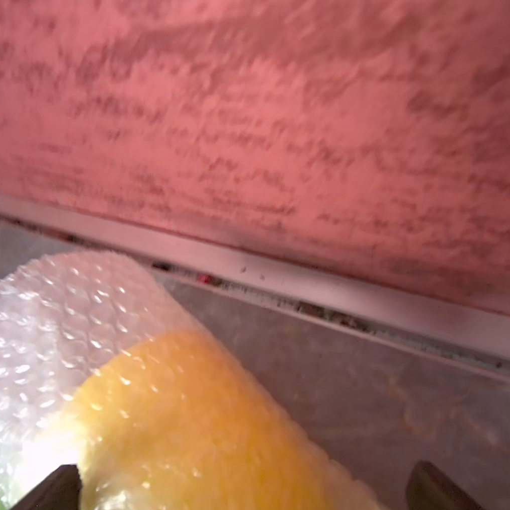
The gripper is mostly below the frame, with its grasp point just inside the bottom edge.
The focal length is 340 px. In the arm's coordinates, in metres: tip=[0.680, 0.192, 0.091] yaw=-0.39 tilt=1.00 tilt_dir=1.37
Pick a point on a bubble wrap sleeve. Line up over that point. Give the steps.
Bubble wrap sleeve: at (89, 378)
Where the gripper would land: (284, 493)
Error right in the picture ≈ -0.048 m
Error up in the picture ≈ 0.029 m
Picture right, in the arm's axes = (cos(yaw), sin(yaw)) = (cos(-0.39), sin(-0.39)) = (0.925, -0.380)
Picture up, in the arm's axes = (-sin(yaw), cos(yaw)) = (0.380, 0.925)
Move = error right * picture right + error up * picture up = -0.048 * (0.925, -0.380) + 0.029 * (0.380, 0.925) = (-0.033, 0.045) m
New position = tip + move = (0.680, 0.192) + (-0.033, 0.045) = (0.647, 0.237) m
Distance to move = sqrt((-0.033)^2 + 0.045^2) = 0.056 m
Lined up before the move (within 0.02 m)? 0.056 >= 0.02, so no
